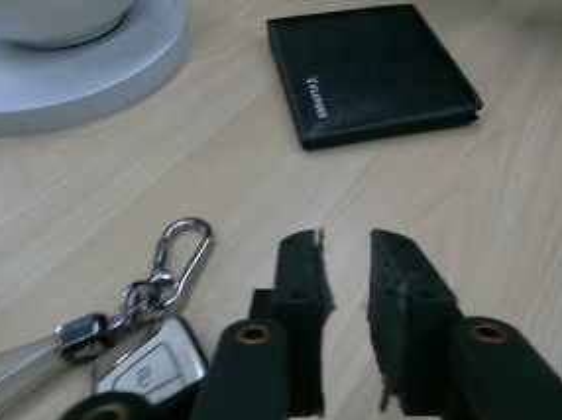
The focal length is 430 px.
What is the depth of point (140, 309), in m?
0.155
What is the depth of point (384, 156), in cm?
21.9
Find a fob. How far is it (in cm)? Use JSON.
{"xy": [152, 366], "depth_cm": 13.6}
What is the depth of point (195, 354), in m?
0.140
